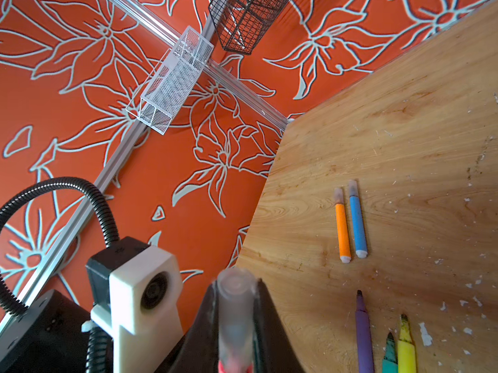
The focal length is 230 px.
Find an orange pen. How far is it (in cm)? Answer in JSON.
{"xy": [341, 221], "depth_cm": 38.8}
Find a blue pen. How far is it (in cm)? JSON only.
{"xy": [355, 204], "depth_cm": 38.0}
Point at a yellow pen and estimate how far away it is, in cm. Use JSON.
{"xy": [406, 357], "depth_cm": 23.1}
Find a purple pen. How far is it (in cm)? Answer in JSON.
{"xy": [364, 340], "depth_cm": 27.1}
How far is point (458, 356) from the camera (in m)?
0.210
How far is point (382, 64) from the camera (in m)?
0.549
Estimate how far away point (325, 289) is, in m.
0.363
